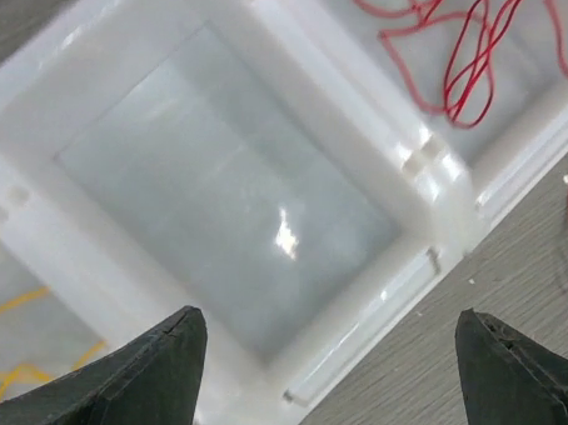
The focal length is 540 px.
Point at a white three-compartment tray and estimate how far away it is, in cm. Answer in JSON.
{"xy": [195, 158], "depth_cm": 27.0}
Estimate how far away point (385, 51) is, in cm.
28.3
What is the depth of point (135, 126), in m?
0.264
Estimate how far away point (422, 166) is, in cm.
21.4
